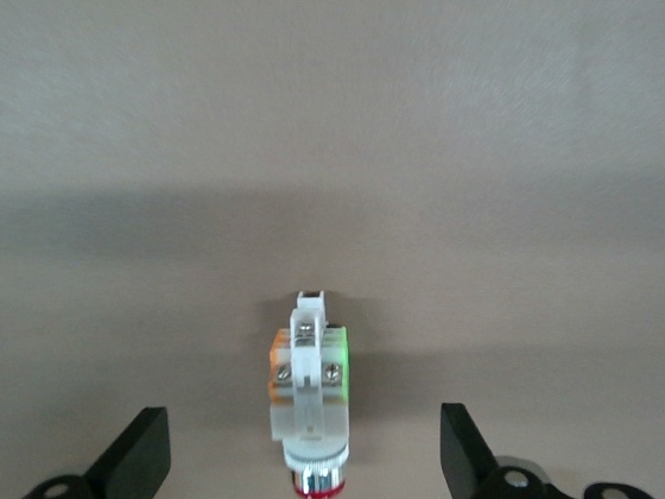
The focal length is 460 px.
Looking at the surface at (x=140, y=303) and the button near (x=310, y=385), the one further back is the surface at (x=140, y=303).
In camera coordinates, the surface at (x=139, y=342) has a depth of 21.1 cm.
Looking through the camera, the surface at (x=614, y=111) is about 18.2 cm away.
Relative to the camera, the surface at (x=89, y=307) sits at a depth of 20.8 cm.
The depth of the surface at (x=208, y=39) is 18.0 cm.
